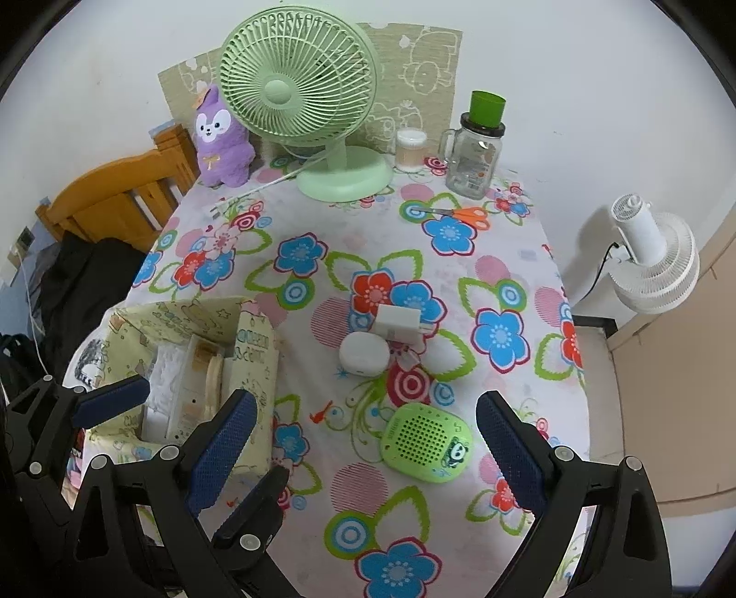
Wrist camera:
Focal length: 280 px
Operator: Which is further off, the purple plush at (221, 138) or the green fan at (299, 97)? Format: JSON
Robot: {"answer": "purple plush"}
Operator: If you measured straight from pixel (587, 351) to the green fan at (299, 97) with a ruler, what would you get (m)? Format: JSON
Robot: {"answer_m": 1.441}
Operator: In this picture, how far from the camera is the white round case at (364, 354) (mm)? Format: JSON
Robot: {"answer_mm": 290}
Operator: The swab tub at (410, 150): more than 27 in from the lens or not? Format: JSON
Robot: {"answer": false}
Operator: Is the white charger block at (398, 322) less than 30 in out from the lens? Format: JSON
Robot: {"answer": true}
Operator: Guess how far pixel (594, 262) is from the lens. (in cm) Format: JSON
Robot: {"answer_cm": 69.7}
